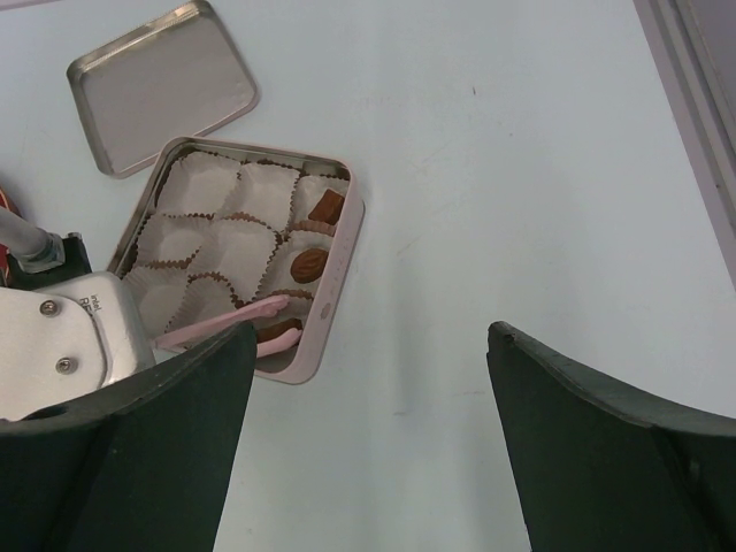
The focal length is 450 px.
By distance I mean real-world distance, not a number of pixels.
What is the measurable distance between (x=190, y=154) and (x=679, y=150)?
0.434 m

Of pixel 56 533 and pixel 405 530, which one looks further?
pixel 405 530

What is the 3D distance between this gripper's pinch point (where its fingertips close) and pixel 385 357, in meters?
0.217

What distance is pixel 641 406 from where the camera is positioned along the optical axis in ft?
0.254

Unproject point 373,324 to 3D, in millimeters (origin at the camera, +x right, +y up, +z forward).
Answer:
(0, -38, 372)

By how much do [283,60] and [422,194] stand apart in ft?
0.739

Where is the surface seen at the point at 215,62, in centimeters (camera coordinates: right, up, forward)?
(-17.4, 23.9, 49.2)

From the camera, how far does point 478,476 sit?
1.062 feet

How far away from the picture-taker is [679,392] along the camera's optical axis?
0.322m

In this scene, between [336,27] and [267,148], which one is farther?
[336,27]

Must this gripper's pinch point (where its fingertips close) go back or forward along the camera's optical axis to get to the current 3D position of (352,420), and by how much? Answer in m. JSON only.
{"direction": "forward", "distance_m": 0.200}

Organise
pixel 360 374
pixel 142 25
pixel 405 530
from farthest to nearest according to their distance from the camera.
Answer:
pixel 142 25
pixel 360 374
pixel 405 530

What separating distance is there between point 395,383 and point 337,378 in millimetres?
46

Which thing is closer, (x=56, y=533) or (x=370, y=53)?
(x=56, y=533)

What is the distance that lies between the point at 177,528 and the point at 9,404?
0.081 meters

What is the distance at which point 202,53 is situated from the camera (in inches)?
19.69

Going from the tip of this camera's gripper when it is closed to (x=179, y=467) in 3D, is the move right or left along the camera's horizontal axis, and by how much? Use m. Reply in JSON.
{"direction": "left", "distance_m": 0.039}

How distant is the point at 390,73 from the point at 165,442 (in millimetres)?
442

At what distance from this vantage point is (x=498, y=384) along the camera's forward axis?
13.6 centimetres

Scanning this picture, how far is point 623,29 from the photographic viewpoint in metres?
0.431

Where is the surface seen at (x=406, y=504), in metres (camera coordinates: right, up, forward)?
(0.024, -0.163, 0.325)

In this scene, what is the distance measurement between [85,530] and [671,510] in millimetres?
84

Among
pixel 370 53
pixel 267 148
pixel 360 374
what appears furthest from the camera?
pixel 370 53

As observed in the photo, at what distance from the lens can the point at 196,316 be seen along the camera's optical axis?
383 millimetres

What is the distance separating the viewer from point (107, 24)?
54.1 cm

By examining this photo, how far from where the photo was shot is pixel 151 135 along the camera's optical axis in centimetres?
47.2

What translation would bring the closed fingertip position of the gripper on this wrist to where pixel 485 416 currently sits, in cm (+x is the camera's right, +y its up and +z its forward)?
(8.6, -8.6, 18.7)
